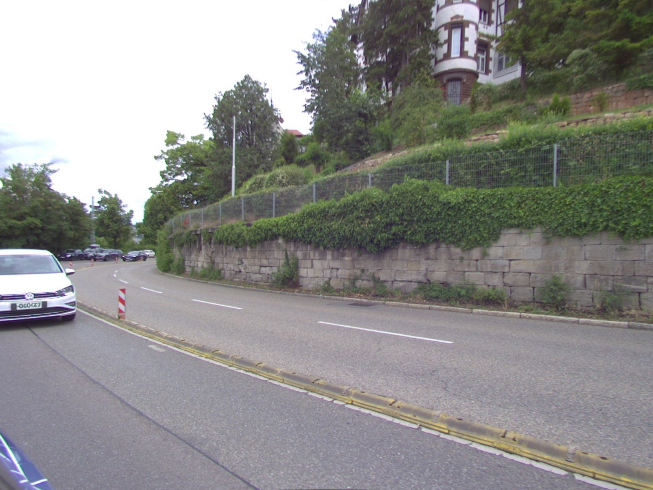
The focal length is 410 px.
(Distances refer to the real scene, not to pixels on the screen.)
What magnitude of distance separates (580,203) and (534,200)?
0.90 metres

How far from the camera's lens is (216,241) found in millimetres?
19570

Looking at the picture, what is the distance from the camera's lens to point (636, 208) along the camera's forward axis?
25.7 ft

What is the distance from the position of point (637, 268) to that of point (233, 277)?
1483cm

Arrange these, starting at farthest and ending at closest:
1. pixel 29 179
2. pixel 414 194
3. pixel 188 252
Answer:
pixel 29 179, pixel 188 252, pixel 414 194

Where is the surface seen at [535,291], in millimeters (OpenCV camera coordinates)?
(4676, 1014, 9098)

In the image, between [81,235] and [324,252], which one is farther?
[81,235]

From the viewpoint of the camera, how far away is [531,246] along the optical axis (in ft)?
30.1

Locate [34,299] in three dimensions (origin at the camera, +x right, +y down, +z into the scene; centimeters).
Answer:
(-651, 118, 912)

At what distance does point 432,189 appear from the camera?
10487mm

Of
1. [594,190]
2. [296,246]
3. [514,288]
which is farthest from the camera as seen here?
[296,246]

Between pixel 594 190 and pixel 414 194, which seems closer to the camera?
pixel 594 190

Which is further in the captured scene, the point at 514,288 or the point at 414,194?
the point at 414,194

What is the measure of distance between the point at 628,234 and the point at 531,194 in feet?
6.61

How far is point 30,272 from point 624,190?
13129 mm

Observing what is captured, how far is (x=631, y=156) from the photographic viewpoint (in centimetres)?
851

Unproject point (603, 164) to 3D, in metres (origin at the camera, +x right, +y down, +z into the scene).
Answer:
(5.97, -1.69, 8.76)

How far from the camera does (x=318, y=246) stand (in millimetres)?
13788

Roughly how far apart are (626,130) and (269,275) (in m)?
12.0

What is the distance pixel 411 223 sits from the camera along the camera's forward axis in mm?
10894

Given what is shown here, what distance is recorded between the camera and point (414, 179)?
11.5 m

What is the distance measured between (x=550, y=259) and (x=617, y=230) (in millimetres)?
1337

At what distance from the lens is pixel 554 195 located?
889 cm
